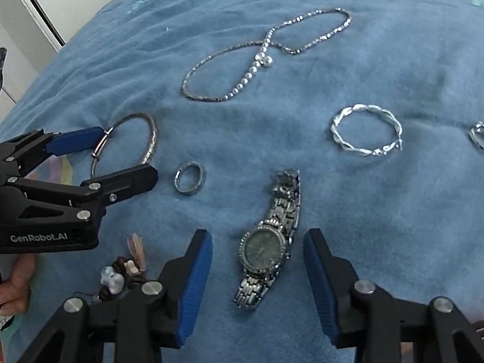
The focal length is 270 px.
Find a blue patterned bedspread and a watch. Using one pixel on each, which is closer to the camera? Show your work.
Blue patterned bedspread: at (462, 30), depth ~ 16.2 cm
Watch: at (265, 247), depth ~ 12.2 cm
Compare the depths: 12.2 < 16.2
Closer to the camera: watch
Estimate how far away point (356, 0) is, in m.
0.214
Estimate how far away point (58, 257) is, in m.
0.154
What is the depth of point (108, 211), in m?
0.162
